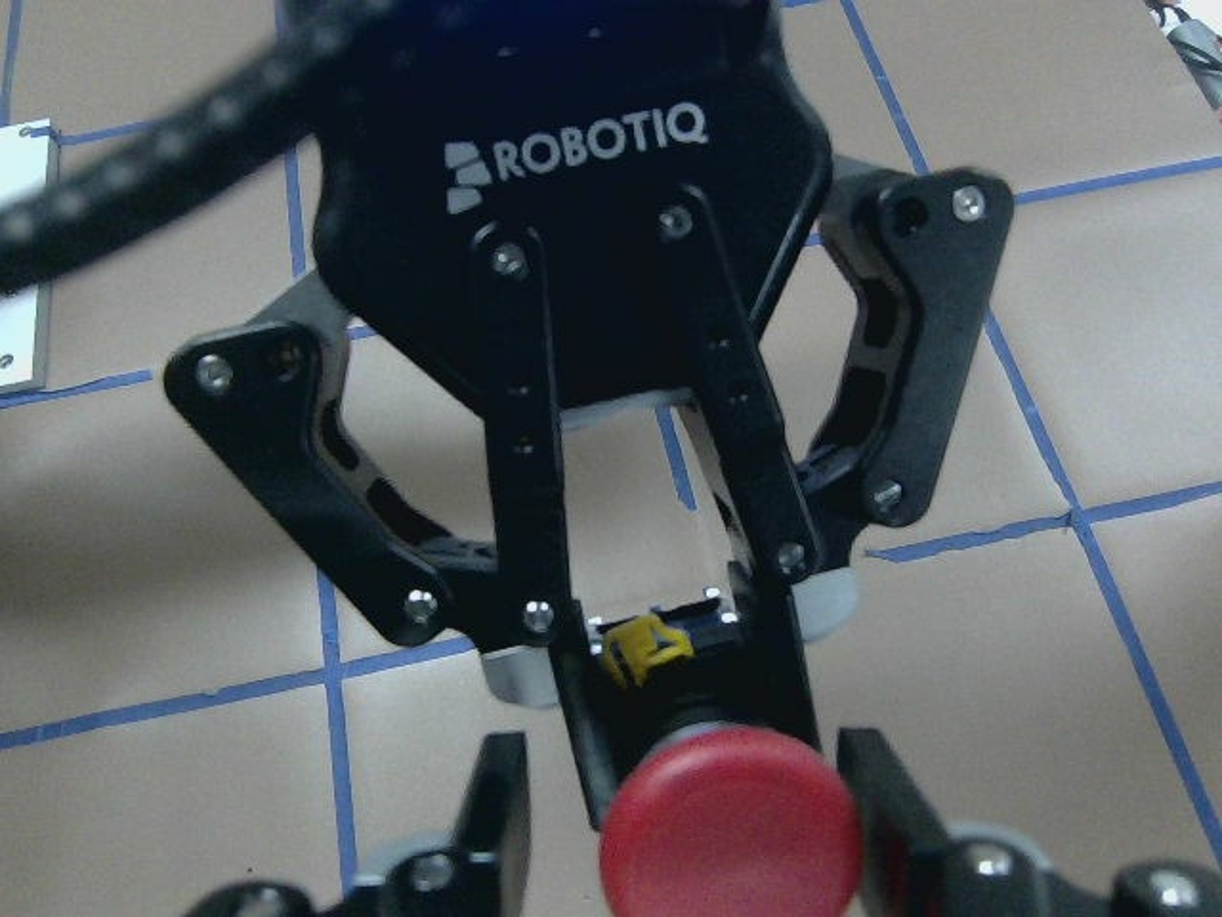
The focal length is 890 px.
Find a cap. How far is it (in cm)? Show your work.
Location: (730, 831)
Opposite edges: (606, 820), (858, 820)
Size in the image = 858 - 606 = 252 px
True size: about 3.7 cm
Depth = focal length * true size / size in the image = 890 * 3.7 / 252 = 13.1 cm
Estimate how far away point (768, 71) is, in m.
0.135
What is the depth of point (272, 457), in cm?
14.1
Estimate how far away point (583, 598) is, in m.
0.558
